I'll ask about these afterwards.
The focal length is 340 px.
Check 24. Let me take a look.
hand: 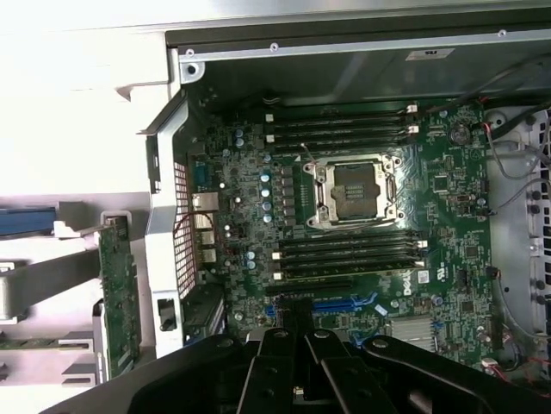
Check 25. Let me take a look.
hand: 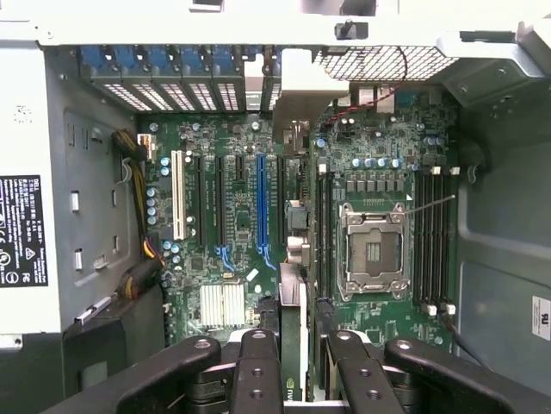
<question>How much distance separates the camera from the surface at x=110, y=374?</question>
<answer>226 mm</answer>
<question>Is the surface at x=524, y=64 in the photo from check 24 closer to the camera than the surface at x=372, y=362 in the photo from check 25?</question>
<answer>no</answer>
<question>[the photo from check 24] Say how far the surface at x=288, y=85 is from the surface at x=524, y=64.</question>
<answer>182 mm</answer>
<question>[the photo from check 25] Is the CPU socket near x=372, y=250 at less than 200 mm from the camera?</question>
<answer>no</answer>
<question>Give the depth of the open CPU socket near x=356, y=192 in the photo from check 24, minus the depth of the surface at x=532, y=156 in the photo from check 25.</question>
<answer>85 mm</answer>
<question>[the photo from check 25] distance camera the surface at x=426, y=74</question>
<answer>290 mm</answer>
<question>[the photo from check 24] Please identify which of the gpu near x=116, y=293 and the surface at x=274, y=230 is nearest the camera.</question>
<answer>the gpu near x=116, y=293</answer>
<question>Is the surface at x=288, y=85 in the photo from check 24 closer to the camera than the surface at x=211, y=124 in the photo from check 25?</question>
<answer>yes</answer>
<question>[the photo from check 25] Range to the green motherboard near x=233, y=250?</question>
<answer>344 mm</answer>
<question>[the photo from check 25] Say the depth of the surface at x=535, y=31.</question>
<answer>203 mm</answer>
